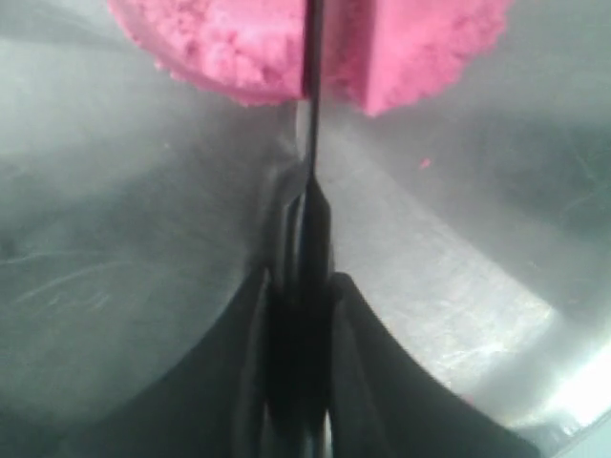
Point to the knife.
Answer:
(310,105)

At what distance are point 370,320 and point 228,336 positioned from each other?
2.8cm

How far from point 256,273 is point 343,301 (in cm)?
2.4

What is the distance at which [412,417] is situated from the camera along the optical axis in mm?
65

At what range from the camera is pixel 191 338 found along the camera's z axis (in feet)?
0.381

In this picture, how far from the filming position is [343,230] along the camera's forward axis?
0.121m

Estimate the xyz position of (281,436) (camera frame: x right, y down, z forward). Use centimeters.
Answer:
(-0.5, 5.2, 10.8)

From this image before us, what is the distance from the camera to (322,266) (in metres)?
0.110

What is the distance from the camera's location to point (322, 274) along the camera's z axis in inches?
4.32

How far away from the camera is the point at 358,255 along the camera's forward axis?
4.86 inches

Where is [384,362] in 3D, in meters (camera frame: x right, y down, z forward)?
(0.013, 0.026, 0.079)

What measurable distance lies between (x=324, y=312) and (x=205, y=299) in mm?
29

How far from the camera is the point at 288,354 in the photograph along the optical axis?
0.356 feet

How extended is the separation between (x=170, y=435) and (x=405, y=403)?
0.032m

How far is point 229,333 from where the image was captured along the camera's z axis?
8.8cm
